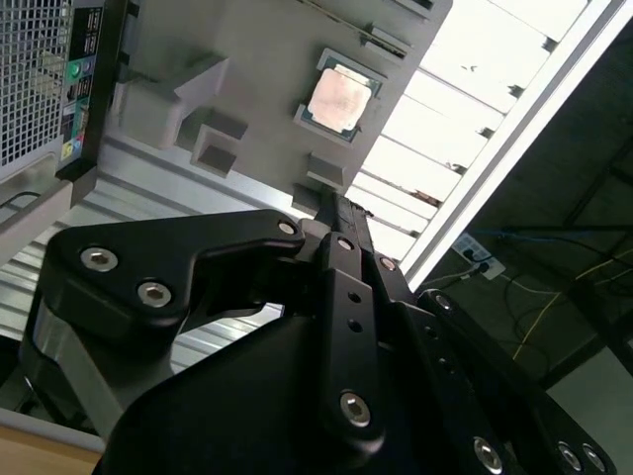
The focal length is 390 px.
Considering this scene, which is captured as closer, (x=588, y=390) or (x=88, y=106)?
(x=88, y=106)

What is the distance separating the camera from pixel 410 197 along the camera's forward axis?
0.385 meters

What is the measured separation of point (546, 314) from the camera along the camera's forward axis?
152.5cm

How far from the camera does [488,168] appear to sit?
14.37 inches

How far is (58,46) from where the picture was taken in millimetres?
260

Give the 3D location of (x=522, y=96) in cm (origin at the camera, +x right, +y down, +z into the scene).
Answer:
(17.7, -11.8, 33.0)

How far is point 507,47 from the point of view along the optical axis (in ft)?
1.026

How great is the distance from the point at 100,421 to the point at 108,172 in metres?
0.371

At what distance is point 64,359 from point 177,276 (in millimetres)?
25

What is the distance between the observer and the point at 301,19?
0.990 feet

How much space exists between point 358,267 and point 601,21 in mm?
328

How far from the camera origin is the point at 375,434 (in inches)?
2.36

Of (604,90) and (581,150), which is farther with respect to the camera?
(581,150)

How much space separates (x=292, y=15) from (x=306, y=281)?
0.265 meters

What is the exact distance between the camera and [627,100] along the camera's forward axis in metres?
1.081

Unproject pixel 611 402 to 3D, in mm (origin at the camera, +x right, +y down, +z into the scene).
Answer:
(1159, 651, 1512)

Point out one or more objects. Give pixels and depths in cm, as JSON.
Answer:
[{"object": "cpu", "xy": [341, 100], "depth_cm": 31.8}]

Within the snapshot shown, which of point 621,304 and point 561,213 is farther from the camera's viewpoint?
point 621,304
